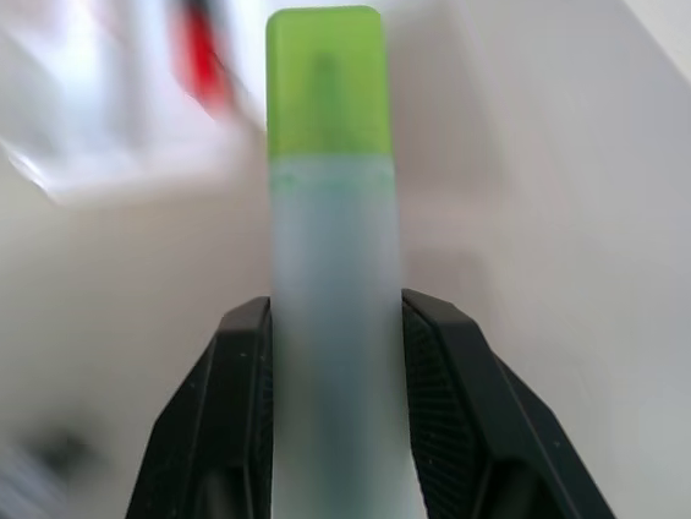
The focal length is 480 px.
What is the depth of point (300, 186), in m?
0.090
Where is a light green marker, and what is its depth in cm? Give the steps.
Pixel: (344, 473)
Edges: (272, 285), (399, 284)
Span in the image = √((399 - 272)² + (285 - 284)²) = 127 px
Physical span ≈ 2.3 cm
Depth = focal length × physical span / span in the image = 480 × 2.3 / 127 = 8.7 cm
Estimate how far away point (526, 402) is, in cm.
6.3
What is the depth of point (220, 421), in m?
0.062
